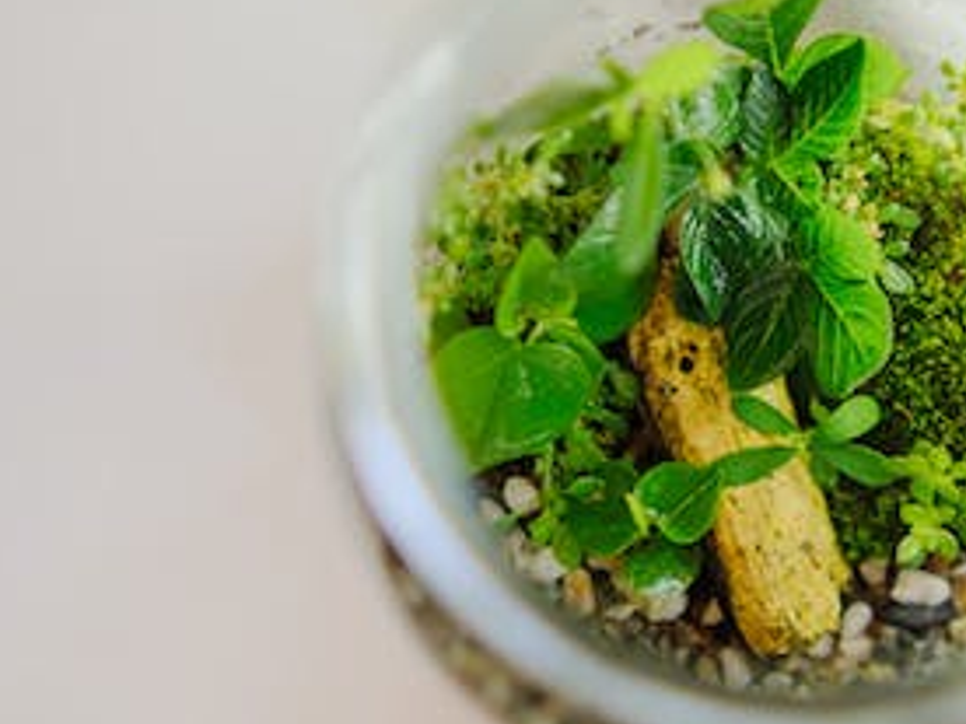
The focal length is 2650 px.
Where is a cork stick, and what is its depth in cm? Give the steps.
Pixel: (757, 512)
Opposite edges: (663, 267), (817, 638)
Size in pixels = √((817 − 663)² + (638 − 267)²) = 402 px
Physical size ≈ 5.6 cm
Distance = focal length × physical size ÷ size in pixels = 2650 × 5.6 ÷ 402 = 36.9 cm
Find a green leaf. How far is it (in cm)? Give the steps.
Pixel: (642, 194)
Opposite edges: (631, 271), (649, 113)
Size in pixels = √((649 − 631)² + (271 − 113)²) = 159 px
Physical size ≈ 1.9 cm
Distance = focal length × physical size ÷ size in pixels = 2650 × 1.9 ÷ 159 = 31.7 cm
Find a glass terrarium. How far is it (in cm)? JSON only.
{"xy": [775, 323], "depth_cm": 35.5}
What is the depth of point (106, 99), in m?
0.440
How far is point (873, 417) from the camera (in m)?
0.369
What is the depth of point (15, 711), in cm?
43.1
